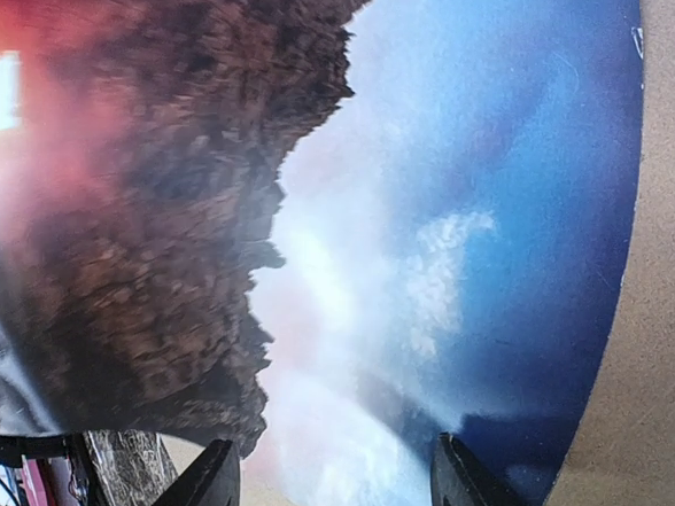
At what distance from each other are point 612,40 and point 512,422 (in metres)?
0.101

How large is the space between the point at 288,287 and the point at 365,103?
6.9 centimetres

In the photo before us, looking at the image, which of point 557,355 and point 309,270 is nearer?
point 557,355

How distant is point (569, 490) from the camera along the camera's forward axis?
0.071m

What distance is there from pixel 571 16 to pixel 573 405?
0.331 ft

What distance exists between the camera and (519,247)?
0.089 metres

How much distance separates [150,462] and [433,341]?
0.212 m

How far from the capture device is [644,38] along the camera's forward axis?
0.068m

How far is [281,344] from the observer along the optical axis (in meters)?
0.138

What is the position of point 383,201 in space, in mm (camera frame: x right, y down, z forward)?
(14, -15, 116)

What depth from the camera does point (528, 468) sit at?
7.9cm

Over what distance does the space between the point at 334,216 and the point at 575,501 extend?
0.359 ft

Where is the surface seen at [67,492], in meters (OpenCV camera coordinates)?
(-0.393, 0.346, 0.402)

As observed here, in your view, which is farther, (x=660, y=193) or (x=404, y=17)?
(x=404, y=17)

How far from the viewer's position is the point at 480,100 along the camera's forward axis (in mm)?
99

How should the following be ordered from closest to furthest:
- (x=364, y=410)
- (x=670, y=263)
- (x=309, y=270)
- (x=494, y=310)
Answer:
1. (x=670, y=263)
2. (x=494, y=310)
3. (x=364, y=410)
4. (x=309, y=270)

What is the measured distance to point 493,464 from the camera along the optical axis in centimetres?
8.5

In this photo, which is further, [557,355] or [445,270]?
[445,270]

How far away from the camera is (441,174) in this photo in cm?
10.5

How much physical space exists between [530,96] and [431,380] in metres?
0.080

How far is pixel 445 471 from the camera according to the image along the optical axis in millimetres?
82

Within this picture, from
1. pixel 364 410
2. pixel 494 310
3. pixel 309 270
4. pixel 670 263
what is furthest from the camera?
pixel 309 270

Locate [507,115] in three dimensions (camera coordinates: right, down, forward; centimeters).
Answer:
(4.5, -3.6, 9.3)
